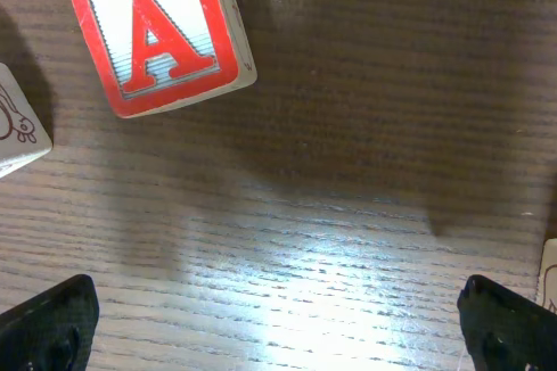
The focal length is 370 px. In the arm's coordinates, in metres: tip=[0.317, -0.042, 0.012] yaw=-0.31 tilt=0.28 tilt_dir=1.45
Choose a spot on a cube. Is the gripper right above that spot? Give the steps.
Cube: at (162, 35)
Going straight down, the gripper lands at: (275, 259)
Gap right in the image: about -0.023 m
Gap up in the image: about 0.063 m
Image right, in the arm's axes = (cos(yaw), sin(yaw)) = (cos(-0.31), sin(-0.31)) = (0.952, -0.305)
Image up, in the arm's axes = (-sin(yaw), cos(yaw)) = (0.305, 0.952)
Move = gap right * image right + gap up * image up = -0.023 * (0.952, -0.305) + 0.063 * (0.305, 0.952) = (-0.003, 0.067) m
Goal = tip + move = (0.317, -0.042) + (-0.003, 0.067) = (0.314, 0.025) m
Length of the move = sqrt((-0.003)^2 + 0.067^2) = 0.067 m
Lined up (within 0.02 m)? 0.067 >= 0.02, so no
